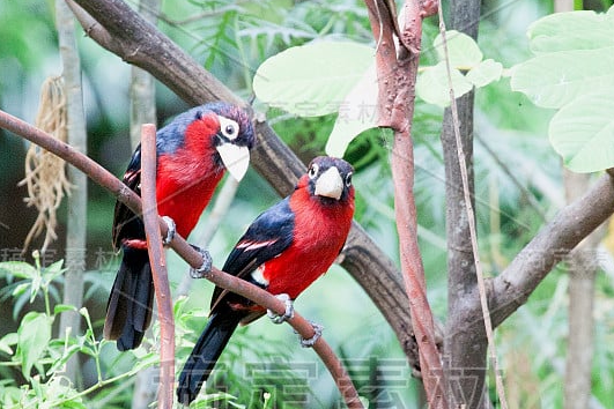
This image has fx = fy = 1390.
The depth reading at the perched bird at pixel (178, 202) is 103.0 cm.
